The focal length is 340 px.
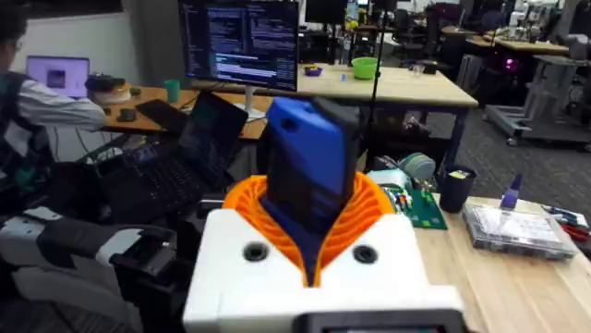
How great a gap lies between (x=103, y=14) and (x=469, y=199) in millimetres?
2811

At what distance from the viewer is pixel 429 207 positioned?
87.6 centimetres

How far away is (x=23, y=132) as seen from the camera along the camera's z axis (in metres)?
1.300

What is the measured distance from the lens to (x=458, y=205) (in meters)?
0.858

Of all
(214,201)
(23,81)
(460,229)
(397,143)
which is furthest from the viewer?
(397,143)

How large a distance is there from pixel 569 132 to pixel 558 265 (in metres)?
3.380

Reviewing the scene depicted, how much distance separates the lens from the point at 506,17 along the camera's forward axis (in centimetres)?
428.2

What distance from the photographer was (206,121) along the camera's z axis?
0.993 meters

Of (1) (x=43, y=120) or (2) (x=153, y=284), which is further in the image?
(1) (x=43, y=120)

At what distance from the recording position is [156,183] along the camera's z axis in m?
0.937

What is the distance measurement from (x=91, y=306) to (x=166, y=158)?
67.7cm

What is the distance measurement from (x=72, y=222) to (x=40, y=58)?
68.89 inches

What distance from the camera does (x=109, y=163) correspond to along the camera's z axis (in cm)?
104.7

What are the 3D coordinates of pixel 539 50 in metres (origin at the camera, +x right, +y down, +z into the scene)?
(2.522, -1.170, 3.540)

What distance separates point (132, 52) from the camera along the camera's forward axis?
294.2 centimetres

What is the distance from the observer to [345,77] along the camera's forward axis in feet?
7.365

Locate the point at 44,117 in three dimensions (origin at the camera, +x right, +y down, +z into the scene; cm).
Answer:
(-100.3, -17.6, 132.7)

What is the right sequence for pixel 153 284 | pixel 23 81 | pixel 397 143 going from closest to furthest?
pixel 153 284 < pixel 23 81 < pixel 397 143

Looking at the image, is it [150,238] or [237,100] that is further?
[237,100]

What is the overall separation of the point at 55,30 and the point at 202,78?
4.100ft

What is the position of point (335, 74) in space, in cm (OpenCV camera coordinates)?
(24.7, -59.8, 231.5)

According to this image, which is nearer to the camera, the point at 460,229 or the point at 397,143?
the point at 460,229

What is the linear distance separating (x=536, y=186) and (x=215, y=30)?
2.479 m
